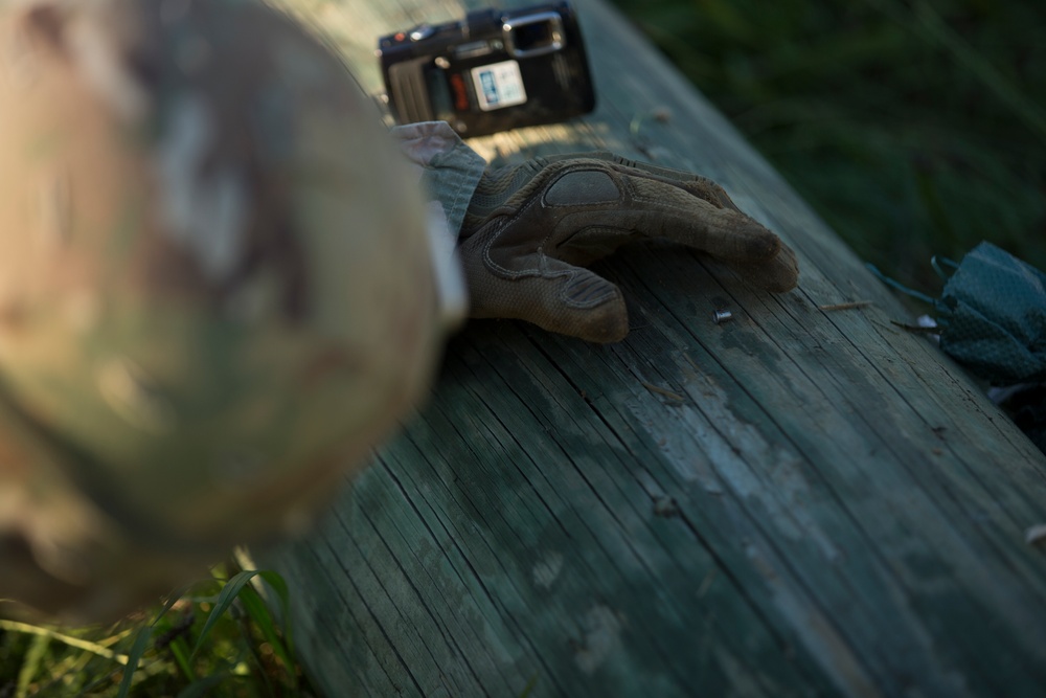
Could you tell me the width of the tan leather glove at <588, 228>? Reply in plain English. Close to 0.109 m.
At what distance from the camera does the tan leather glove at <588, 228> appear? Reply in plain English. Roughly 0.846 m from the viewpoint.
